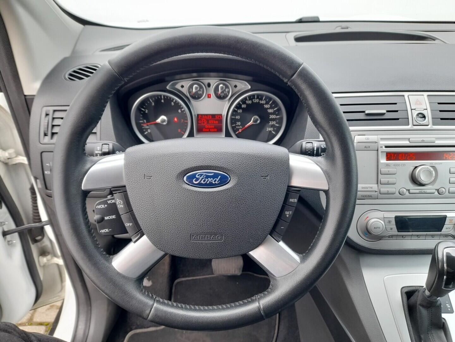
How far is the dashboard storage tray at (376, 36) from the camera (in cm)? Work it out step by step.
Edge pixels: (294, 37), (431, 35)
Real size ≈ 34.5 cm
Apparent size = sqrt((431 - 294)^2 + (37 - 35)^2) = 137 px
Focal length ≈ 330 px
Depth = focal length * real size / apparent size = 330 * 34.5 / 137 = 83.1 cm
